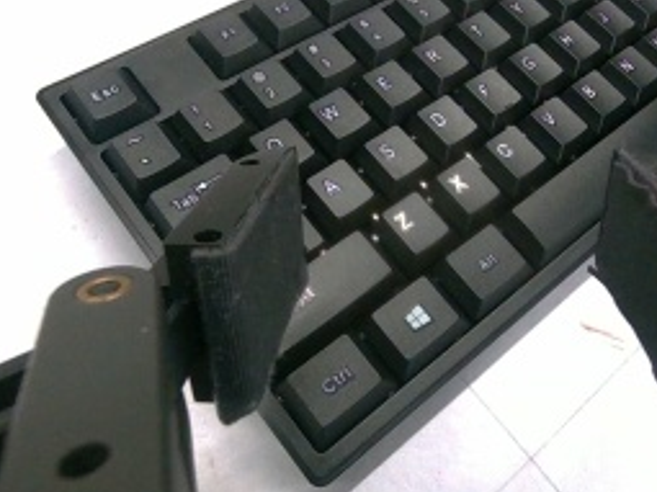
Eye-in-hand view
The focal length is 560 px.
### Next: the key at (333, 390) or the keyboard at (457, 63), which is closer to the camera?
The key

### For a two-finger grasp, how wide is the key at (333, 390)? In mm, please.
20 millimetres

